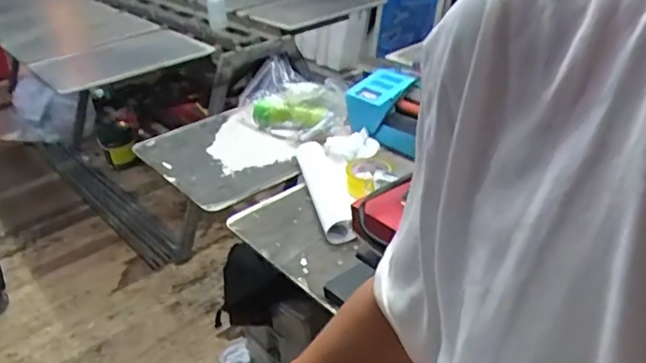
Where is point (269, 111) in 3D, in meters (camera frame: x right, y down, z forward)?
(-0.136, -0.179, 1.445)

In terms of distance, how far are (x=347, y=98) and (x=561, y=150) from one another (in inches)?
43.72

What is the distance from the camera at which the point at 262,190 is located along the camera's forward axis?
47.60 inches

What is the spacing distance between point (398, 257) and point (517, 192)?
21.5 cm

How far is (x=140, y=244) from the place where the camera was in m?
2.31

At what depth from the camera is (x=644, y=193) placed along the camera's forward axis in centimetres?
18.2

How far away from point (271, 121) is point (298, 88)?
11.8 cm

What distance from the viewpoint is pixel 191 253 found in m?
2.34

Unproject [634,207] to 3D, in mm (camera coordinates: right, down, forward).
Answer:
(101, 9, 185)

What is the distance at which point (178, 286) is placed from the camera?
2119 mm

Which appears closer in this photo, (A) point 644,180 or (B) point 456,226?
(A) point 644,180

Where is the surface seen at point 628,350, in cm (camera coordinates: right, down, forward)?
(9.9, 5.5, 18.3)

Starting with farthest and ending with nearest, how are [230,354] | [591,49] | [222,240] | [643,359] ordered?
[222,240] > [230,354] > [591,49] > [643,359]

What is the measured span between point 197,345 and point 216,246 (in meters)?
0.56

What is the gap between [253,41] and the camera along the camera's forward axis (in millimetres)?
2255

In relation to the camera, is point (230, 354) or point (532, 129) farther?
point (230, 354)

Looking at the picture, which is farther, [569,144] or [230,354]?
[230,354]

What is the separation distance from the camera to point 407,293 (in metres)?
0.41

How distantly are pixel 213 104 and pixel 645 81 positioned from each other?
1.97 meters

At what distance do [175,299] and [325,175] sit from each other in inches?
40.40

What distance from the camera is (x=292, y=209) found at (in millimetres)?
1117

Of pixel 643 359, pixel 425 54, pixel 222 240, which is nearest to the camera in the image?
pixel 643 359

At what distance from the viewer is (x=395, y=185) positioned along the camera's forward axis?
733 mm
